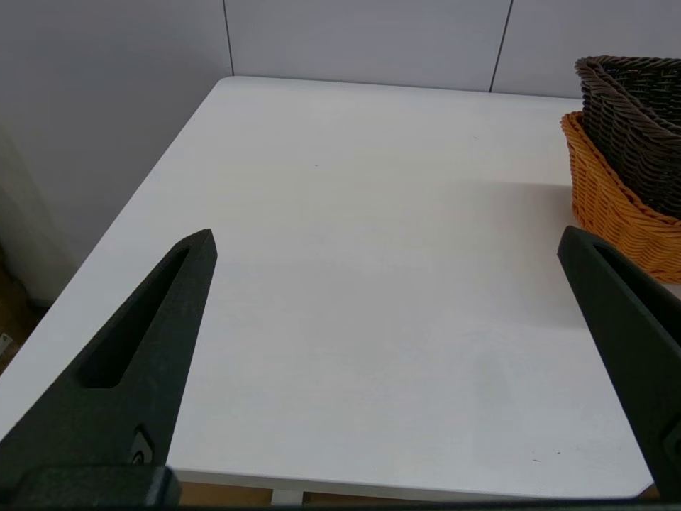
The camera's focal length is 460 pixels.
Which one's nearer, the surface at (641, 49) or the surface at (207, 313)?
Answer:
The surface at (207, 313) is the nearer one.
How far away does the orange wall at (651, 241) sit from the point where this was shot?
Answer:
347 mm.
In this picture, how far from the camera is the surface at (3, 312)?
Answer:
Maybe 987 mm.
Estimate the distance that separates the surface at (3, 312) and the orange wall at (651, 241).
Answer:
I'd say 1157 mm.
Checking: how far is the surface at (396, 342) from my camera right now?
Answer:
Depth: 341 mm.
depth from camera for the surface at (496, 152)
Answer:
Close to 556 mm.
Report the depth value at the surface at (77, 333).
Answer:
The depth is 334 mm.
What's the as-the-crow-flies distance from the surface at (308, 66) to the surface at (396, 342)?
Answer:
It comes to 488 mm.
